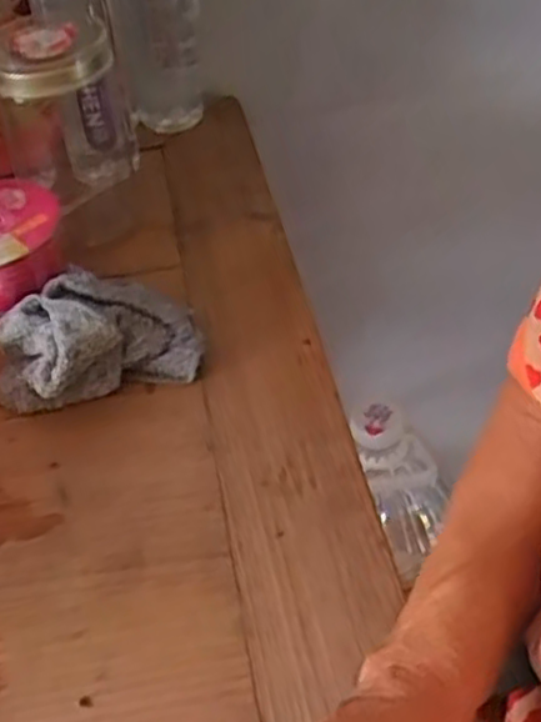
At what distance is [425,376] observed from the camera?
115.5cm

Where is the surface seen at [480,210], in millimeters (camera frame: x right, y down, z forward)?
(275, -198, 1084)

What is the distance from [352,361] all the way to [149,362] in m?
0.60

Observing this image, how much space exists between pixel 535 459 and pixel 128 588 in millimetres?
210

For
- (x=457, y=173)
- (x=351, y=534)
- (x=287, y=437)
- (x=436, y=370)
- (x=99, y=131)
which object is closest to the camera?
(x=351, y=534)

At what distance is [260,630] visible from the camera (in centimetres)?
41.2

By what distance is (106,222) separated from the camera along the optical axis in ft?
2.05

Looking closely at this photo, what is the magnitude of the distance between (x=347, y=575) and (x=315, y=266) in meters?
0.59

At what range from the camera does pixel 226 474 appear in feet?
1.56

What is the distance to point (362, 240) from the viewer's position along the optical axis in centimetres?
100.4

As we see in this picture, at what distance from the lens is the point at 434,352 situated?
114.6 centimetres

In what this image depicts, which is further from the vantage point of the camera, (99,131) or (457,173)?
(457,173)

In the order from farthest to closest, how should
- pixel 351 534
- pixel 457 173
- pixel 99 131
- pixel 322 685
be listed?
pixel 457 173 → pixel 99 131 → pixel 351 534 → pixel 322 685

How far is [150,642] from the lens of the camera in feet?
1.34

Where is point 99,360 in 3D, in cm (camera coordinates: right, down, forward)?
(-10.5, 0.0, 50.1)

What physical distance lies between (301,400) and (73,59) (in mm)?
266

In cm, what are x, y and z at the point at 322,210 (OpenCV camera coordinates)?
(6.0, -17.3, 93.8)

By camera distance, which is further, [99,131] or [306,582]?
[99,131]

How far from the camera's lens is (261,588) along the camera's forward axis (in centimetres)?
42.6

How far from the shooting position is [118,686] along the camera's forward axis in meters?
0.39

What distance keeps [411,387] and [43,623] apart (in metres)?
0.80

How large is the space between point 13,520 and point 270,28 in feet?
2.00

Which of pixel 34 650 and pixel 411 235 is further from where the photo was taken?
pixel 411 235
